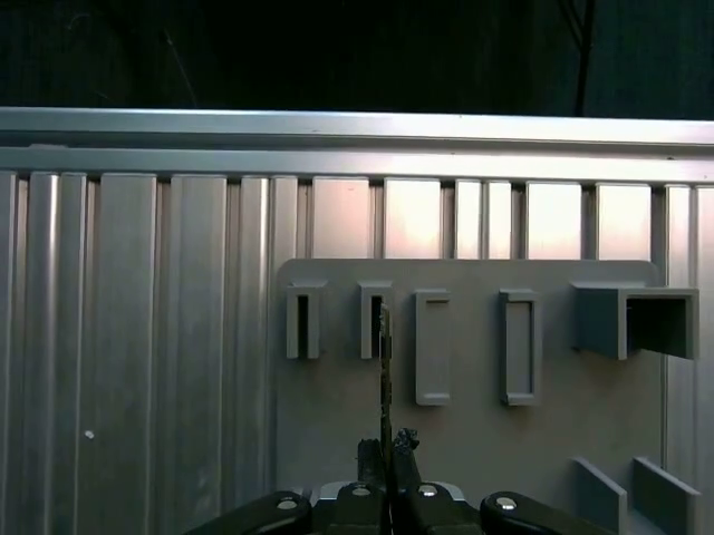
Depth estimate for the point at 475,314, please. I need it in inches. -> 9.4
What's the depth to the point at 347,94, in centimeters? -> 107.8
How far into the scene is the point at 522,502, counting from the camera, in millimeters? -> 109
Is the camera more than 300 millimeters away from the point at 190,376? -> No.
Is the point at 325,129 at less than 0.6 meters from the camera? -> Yes.
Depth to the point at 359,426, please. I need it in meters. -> 0.238
